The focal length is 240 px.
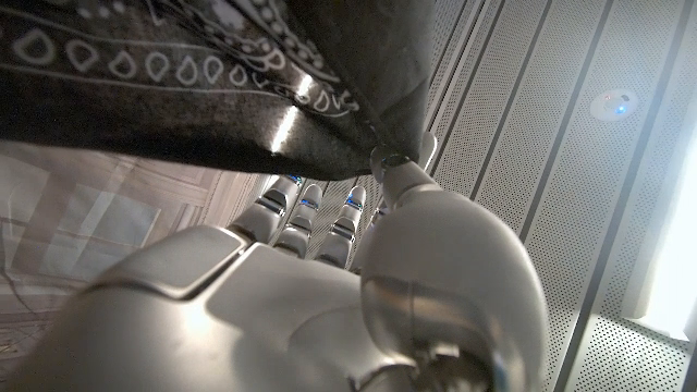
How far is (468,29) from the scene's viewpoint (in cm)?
122.5

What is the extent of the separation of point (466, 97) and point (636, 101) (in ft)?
1.76

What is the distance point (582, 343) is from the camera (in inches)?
27.76

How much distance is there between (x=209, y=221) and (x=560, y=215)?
1.04 metres

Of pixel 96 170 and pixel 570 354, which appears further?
pixel 570 354

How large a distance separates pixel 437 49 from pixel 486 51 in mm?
262

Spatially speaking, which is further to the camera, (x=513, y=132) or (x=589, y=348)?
(x=513, y=132)

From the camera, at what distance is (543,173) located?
871 mm

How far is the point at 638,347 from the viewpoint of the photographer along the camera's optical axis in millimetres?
646

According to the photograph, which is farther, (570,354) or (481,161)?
(481,161)

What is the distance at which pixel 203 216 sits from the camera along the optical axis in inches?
19.67

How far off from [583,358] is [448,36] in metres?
1.38

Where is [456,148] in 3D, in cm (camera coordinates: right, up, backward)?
(46.2, 23.0, -107.7)

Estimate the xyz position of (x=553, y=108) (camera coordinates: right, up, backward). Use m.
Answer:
(0.756, 0.335, -0.912)

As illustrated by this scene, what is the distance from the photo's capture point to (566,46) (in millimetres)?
946

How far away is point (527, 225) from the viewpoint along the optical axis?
85.5 centimetres

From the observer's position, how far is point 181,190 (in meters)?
0.45

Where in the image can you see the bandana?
(218, 75)
